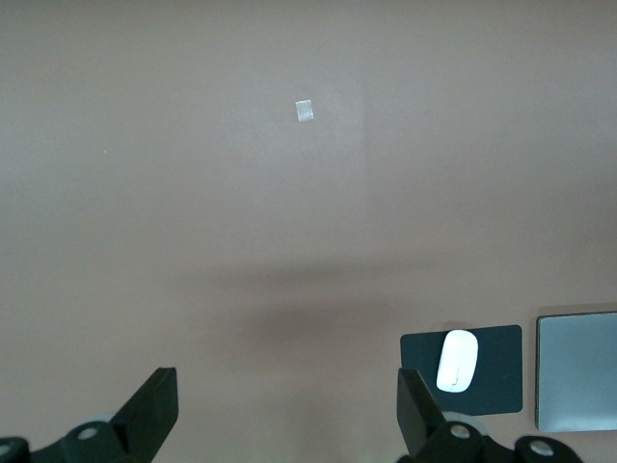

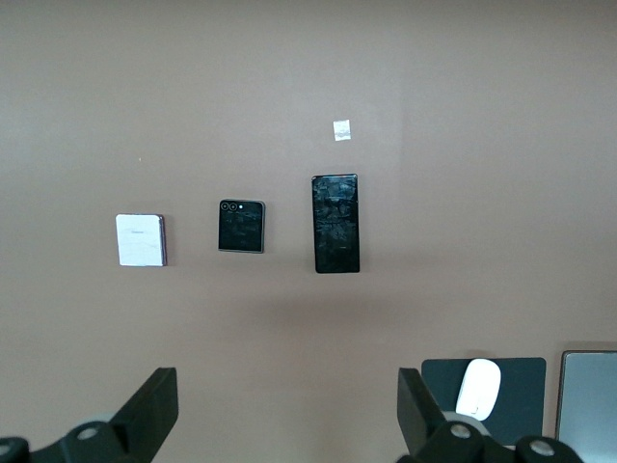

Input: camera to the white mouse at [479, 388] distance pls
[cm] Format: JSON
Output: {"answer_cm": 61.8}
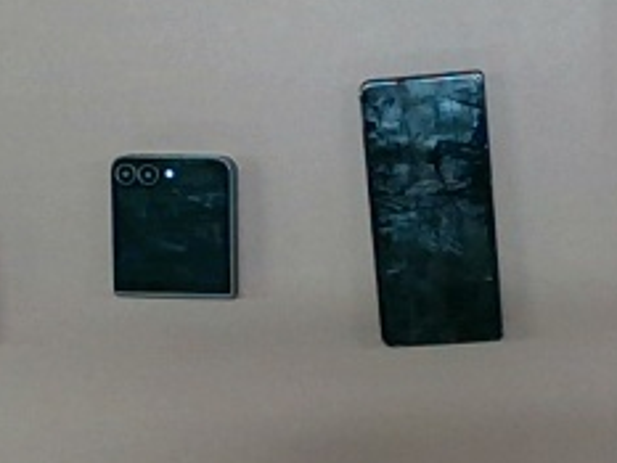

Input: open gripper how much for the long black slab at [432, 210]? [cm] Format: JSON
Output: {"answer_cm": 7.1}
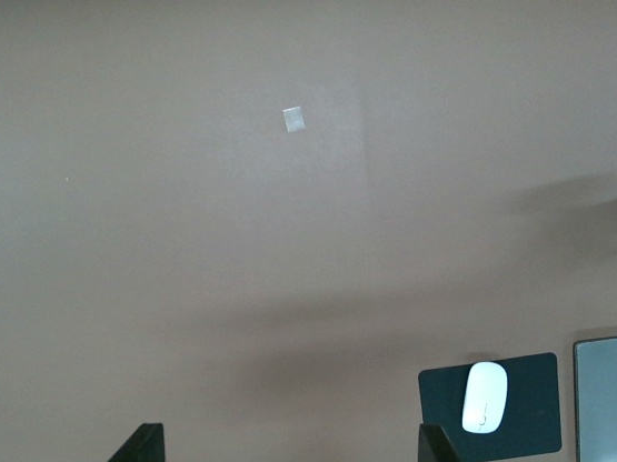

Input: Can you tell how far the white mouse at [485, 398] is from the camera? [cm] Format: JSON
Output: {"answer_cm": 62.9}
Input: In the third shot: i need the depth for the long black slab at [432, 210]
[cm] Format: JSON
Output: {"answer_cm": 59.6}
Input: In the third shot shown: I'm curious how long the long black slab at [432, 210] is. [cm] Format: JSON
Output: {"answer_cm": 15.6}
